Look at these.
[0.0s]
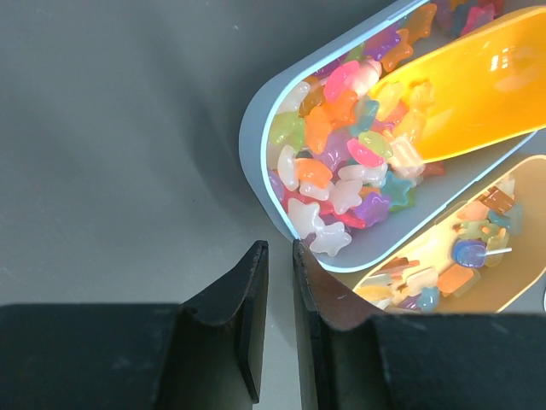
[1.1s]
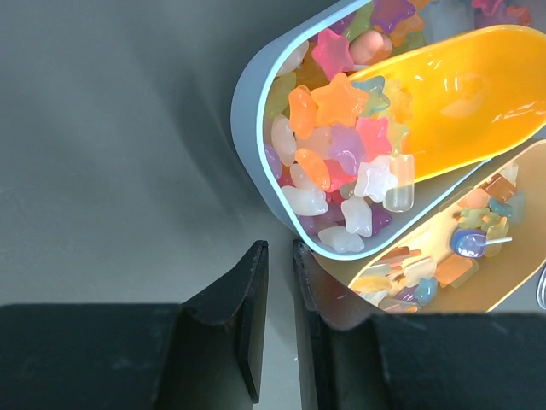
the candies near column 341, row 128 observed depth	0.138 m
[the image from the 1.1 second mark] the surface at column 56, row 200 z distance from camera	0.133 m
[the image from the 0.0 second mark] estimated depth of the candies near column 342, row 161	0.169 m
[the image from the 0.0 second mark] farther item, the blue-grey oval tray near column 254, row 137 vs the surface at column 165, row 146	the surface at column 165, row 146
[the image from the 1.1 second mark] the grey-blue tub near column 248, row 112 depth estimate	0.121 m
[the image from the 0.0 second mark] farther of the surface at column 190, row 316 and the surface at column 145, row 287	the surface at column 145, row 287
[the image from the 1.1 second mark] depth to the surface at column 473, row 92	0.157 m
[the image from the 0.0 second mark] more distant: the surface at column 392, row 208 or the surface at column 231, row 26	the surface at column 392, row 208
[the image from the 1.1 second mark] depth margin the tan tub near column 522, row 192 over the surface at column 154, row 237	0.083 m
